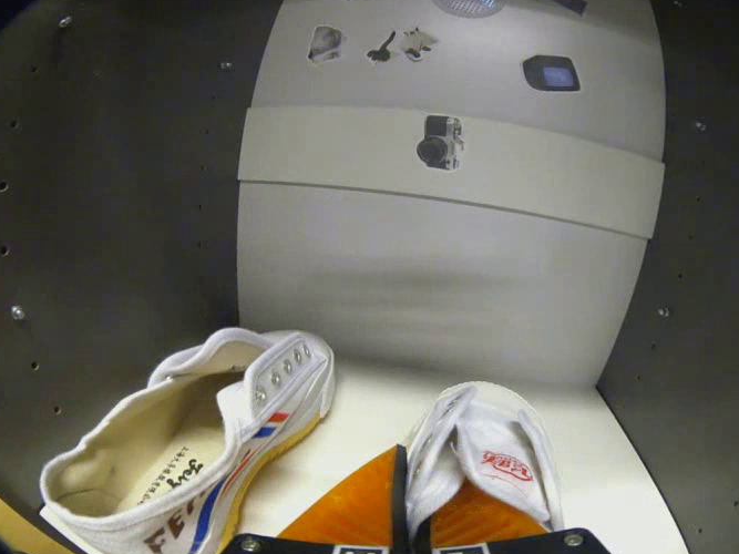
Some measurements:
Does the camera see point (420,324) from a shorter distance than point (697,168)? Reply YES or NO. NO
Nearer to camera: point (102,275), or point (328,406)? Point (102,275)
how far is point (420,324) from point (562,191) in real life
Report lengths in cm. 16.4 cm
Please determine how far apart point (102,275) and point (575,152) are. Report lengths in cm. 32.2 cm
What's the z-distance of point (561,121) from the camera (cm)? 22.4 cm
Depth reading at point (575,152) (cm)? 22.4 cm
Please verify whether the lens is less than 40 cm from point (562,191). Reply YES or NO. YES
